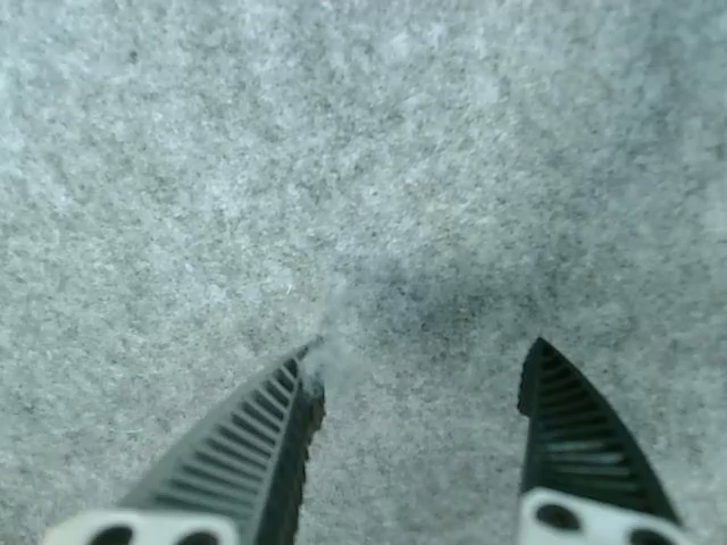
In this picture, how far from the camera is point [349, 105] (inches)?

Roughly 4.8 in

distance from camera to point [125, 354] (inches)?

Roughly 6.2 in

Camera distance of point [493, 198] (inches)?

Roughly 5.1 in

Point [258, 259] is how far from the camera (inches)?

Roughly 5.6 in

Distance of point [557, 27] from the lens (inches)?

Roughly 4.4 in

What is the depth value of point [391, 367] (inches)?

Roughly 6.3 in

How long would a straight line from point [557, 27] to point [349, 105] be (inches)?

Roughly 1.9 in

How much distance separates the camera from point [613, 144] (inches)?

Roughly 4.8 in

